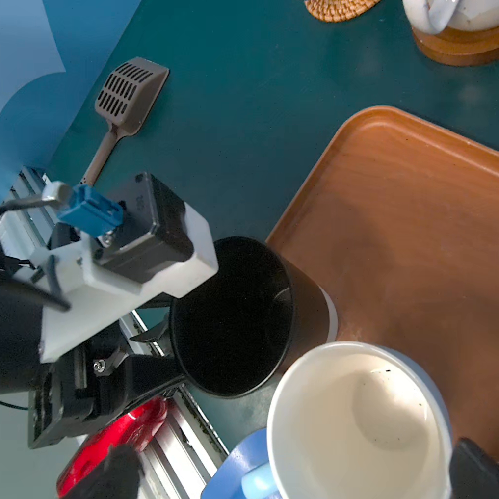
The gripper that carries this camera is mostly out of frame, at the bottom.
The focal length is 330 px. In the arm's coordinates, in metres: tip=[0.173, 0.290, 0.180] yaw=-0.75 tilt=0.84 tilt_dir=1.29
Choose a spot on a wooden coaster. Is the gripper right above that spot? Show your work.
Wooden coaster: at (456, 47)
Spot straight below the gripper: (385, 403)
Offset right in the picture ≈ 0.076 m
Offset up in the picture ≈ 0.251 m
Picture right, in the arm's axes = (cos(yaw), sin(yaw)) = (cos(-0.75), sin(-0.75)) = (0.732, -0.682)
Picture up, in the arm's axes = (-sin(yaw), cos(yaw)) = (0.682, 0.732)
Move = offset right × picture right + offset up × picture up = 0.076 × (0.732, -0.682) + 0.251 × (0.682, 0.732) = (0.227, 0.132) m
Target = tip + move = (0.173, 0.290) + (0.227, 0.132) = (0.400, 0.422) m
Length of the move = √(0.227² + 0.132²) = 0.263 m
Lined up (within 0.02 m)? 0.263 ≥ 0.02, so no
